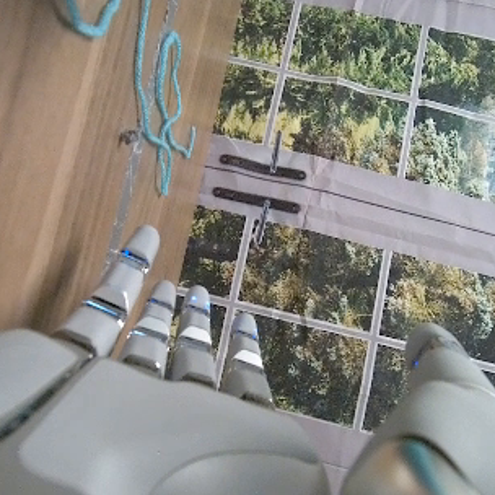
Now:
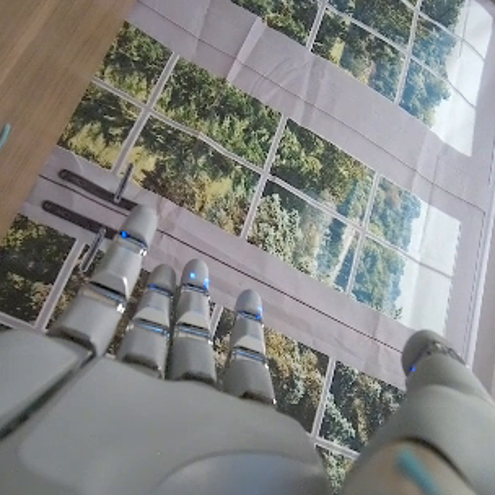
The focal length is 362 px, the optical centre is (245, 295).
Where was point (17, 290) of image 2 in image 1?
[209, 271]
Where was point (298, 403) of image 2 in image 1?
[488, 336]
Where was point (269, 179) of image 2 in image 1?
[419, 105]
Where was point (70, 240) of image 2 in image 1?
[242, 218]
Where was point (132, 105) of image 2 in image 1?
[268, 72]
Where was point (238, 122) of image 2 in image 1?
[374, 53]
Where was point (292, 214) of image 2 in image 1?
[451, 136]
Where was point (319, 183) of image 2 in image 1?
[478, 91]
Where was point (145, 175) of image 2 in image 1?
[294, 138]
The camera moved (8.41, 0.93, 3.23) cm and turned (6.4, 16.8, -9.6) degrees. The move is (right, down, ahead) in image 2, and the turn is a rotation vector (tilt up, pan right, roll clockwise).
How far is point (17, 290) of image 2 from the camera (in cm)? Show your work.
Match in image 1: (209, 271)
Lens distortion: small
With the camera's turn undone = (209, 271) rotated by (-6.4, -16.8, 9.6) degrees = (97, 296)
Disparity in x = 97 − 17 = 80 px
Pixels from centre = 97 − 245 = -148 px
Depth = (focal length × move right − pixels from centre × move ahead) ÷ disparity = (362 × 8.41 − (-148) × 3.23) ÷ 80 = (3044.42 − (-478.04)) ÷ 80 = 3522.46 ÷ 80 = 44.0 cm
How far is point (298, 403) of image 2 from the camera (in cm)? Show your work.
Match in image 1: (488, 336)
Lens distortion: small, but non-square pixels can throw off triangulation
Depth by eye ≈ 53.8 cm
